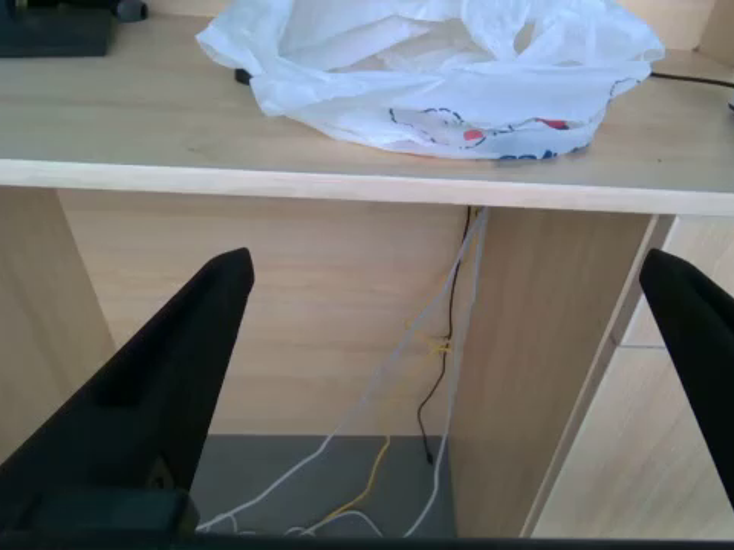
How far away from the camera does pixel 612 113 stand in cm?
44.7

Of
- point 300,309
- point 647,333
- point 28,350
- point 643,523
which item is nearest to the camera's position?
point 647,333

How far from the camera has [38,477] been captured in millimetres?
69

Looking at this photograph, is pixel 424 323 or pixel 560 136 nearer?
pixel 560 136

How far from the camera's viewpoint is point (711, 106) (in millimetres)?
473

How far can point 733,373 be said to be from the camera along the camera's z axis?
3.45 inches

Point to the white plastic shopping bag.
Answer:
(430, 69)

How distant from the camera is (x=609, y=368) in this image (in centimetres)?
43.2

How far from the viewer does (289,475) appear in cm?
113.4

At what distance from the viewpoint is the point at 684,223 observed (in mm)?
340

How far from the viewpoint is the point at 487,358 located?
2.635 ft

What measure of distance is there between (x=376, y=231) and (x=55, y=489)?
2.611ft

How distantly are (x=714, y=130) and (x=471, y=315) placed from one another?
54.4 cm

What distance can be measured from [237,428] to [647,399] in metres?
1.007

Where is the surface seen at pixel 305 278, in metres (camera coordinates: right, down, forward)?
(-0.109, 0.008, 0.930)

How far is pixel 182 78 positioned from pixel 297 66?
225 millimetres

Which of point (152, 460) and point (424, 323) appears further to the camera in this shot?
point (424, 323)

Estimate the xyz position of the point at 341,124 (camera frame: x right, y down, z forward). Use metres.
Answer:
(-0.017, -0.105, 0.359)
